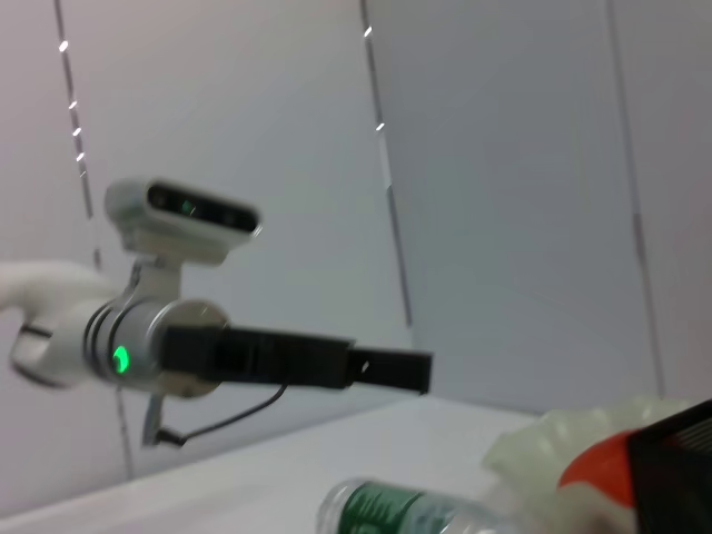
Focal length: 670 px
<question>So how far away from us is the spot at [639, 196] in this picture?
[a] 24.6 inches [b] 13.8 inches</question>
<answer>a</answer>
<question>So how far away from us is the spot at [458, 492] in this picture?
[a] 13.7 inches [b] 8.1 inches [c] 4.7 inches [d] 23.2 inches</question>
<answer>d</answer>
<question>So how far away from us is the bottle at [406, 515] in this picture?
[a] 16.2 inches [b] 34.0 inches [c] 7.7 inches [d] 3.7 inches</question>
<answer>a</answer>
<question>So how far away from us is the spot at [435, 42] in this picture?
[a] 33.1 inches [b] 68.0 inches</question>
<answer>a</answer>
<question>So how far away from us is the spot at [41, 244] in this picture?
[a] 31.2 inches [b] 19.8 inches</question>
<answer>a</answer>
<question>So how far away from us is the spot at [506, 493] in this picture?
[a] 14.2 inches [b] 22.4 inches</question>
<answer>b</answer>
